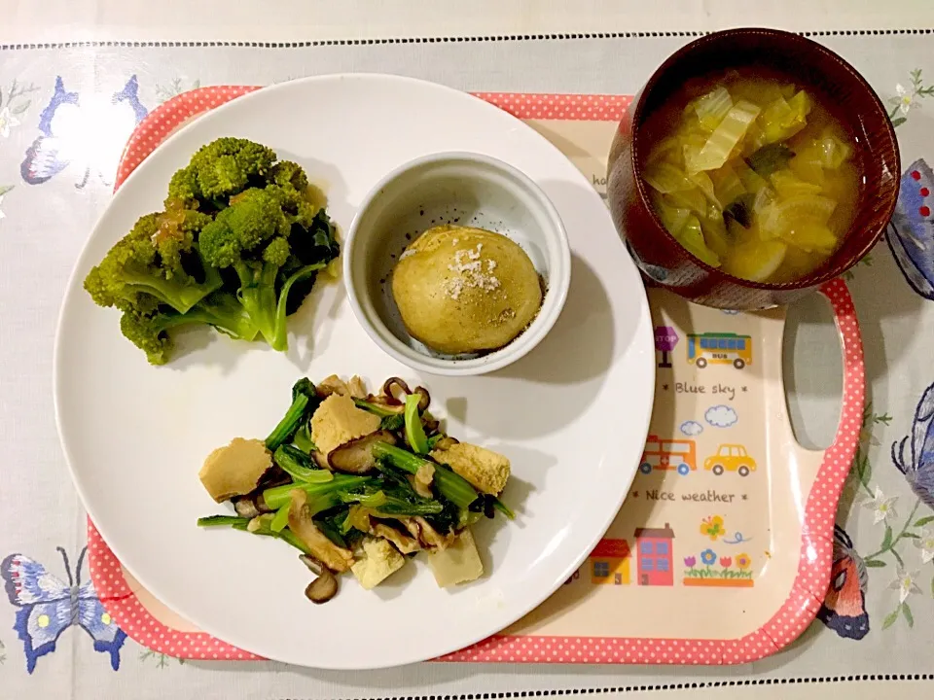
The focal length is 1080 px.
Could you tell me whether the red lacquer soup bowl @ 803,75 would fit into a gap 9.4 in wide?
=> yes
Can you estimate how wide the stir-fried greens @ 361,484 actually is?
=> approximately 5.1 in
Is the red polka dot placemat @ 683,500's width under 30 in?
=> yes
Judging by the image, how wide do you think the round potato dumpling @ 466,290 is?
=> approximately 2.4 in
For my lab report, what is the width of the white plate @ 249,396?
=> approximately 10.1 in
